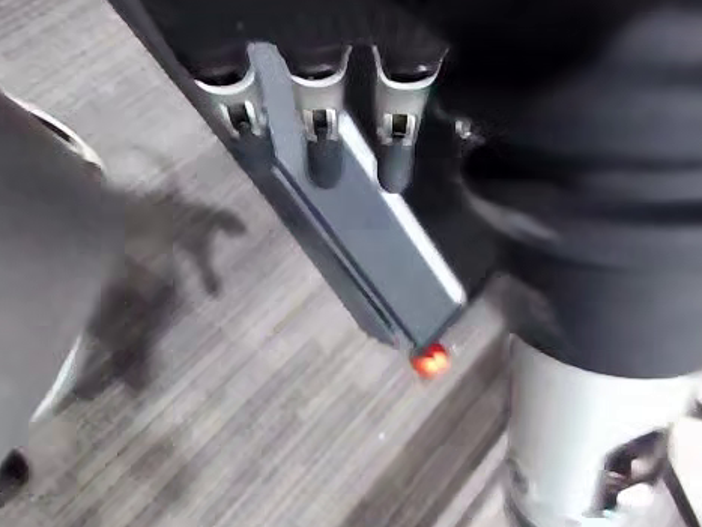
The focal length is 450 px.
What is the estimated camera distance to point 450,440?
83.1 cm

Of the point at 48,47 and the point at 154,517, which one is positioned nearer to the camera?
the point at 48,47

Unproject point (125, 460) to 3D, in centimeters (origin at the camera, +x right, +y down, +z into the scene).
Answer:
(-29.5, 25.9, 60.6)

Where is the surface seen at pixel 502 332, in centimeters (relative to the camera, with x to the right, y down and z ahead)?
(29.7, 13.6, 87.1)

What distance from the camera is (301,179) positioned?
539 mm

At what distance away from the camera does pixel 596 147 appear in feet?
0.227

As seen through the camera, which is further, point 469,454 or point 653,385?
point 469,454

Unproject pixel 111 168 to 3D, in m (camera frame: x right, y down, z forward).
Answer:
(-0.288, -0.113, 0.584)

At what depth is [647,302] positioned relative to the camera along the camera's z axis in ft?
0.281

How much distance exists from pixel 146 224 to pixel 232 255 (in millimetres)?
112

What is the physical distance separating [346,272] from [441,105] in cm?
51.7

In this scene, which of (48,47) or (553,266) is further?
(48,47)

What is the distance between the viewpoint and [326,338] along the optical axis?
28.29 inches

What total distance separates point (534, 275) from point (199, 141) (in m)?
0.605

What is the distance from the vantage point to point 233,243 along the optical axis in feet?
2.144

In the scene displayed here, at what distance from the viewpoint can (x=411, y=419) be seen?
792 mm

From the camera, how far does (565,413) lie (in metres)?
0.115

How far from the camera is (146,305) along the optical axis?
1.998ft

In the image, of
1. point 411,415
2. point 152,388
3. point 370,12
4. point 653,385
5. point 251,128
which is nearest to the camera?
point 370,12

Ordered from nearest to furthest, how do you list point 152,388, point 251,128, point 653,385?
point 653,385, point 251,128, point 152,388

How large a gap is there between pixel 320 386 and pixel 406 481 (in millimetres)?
257

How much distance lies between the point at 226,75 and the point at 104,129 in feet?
1.777

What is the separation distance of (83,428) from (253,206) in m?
0.357
